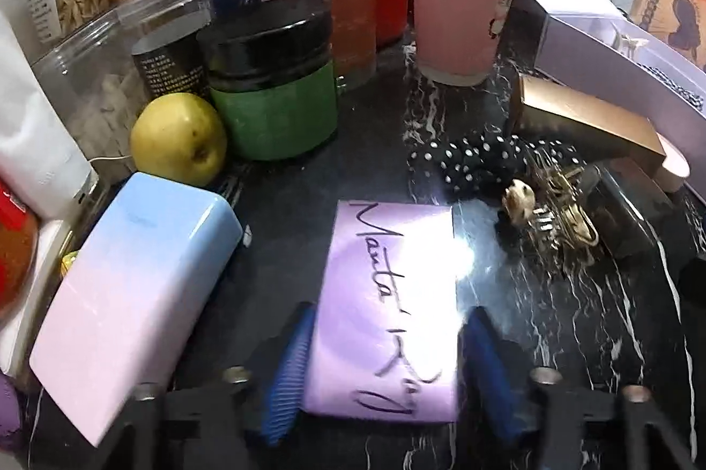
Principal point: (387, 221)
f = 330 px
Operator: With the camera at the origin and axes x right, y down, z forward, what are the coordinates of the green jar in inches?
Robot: [-2.1, -2.9, 5.1]
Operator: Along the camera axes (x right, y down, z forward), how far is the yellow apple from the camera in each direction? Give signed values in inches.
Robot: [-3.9, -1.7, 5.1]
